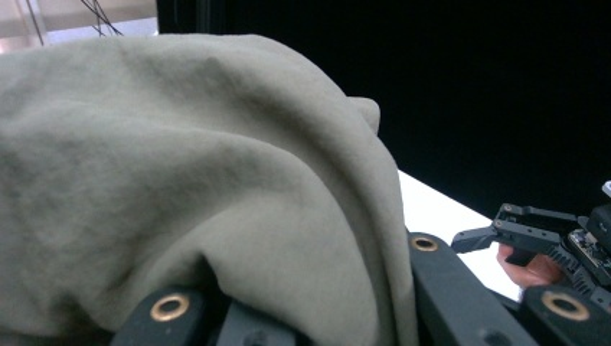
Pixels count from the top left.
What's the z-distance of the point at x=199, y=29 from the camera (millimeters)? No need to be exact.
1342 mm
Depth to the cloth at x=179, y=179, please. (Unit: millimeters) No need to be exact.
69 mm
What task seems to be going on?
Handling or folding fabric.
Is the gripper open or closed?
The gripper's jaws look open, with material between them.
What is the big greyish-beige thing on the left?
It is a piece of fabric, possibly a garment.
